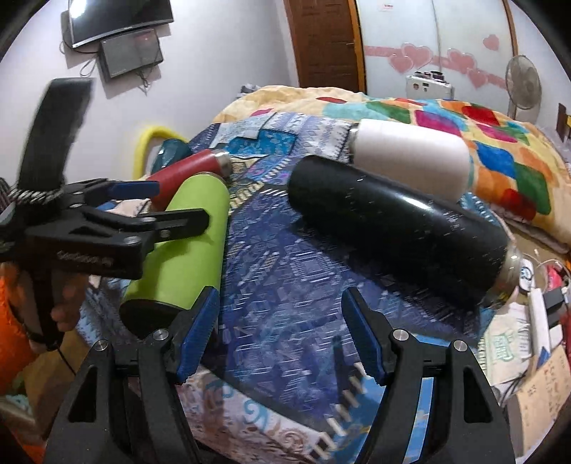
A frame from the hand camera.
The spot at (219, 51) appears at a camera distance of 130.5 cm.
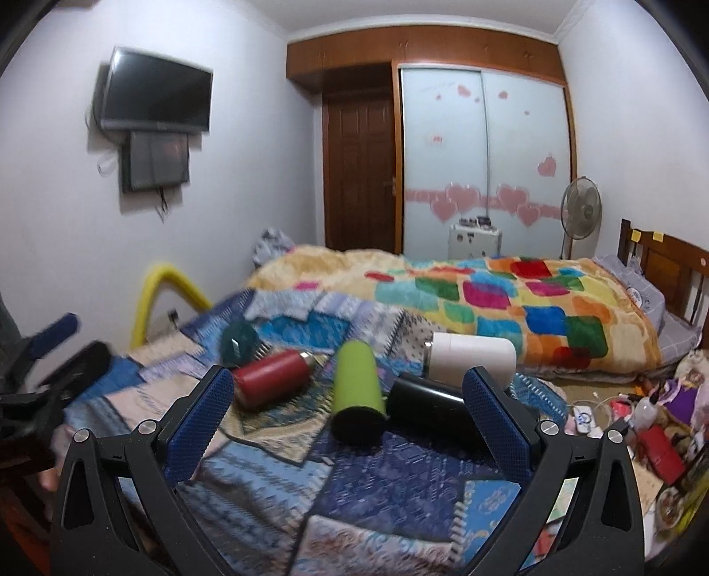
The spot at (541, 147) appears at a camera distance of 154.2 cm.
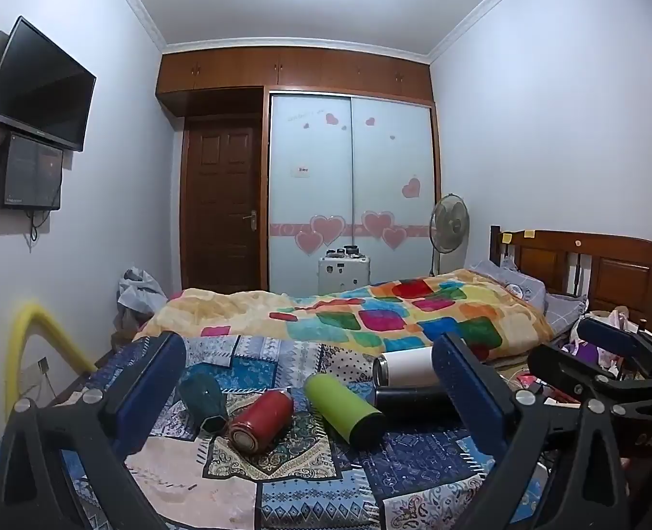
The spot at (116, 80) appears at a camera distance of 129.7 cm.
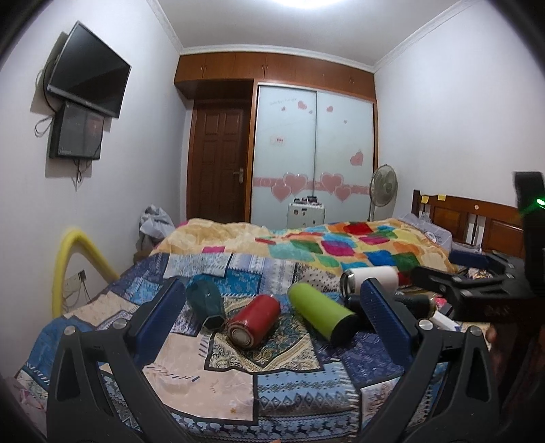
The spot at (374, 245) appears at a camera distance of 102.4 cm.
